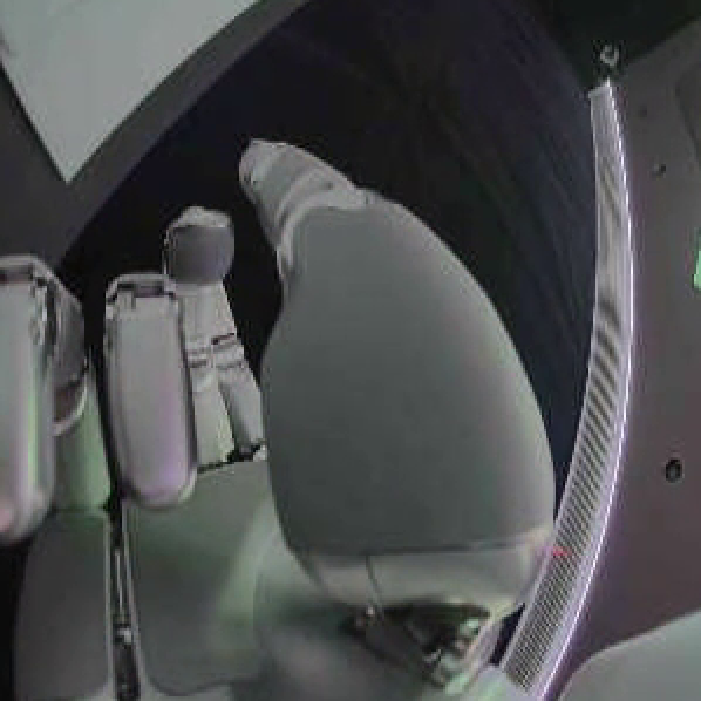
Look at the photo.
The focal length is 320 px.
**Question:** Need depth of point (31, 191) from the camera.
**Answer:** Approximately 11.4 centimeters.

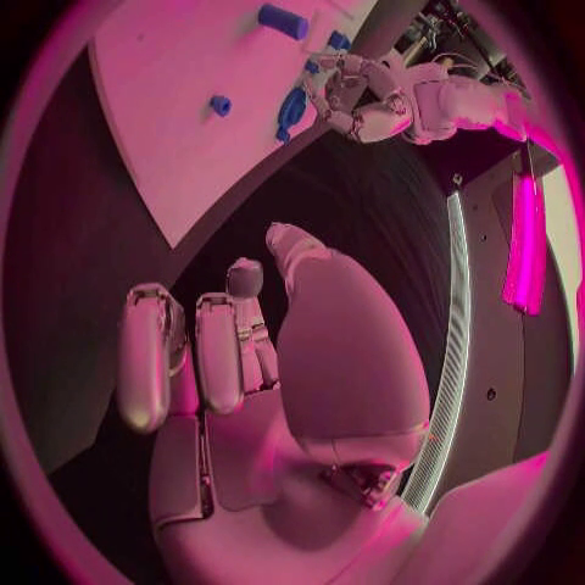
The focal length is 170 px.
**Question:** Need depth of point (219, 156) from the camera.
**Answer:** Approximately 16.1 centimeters.

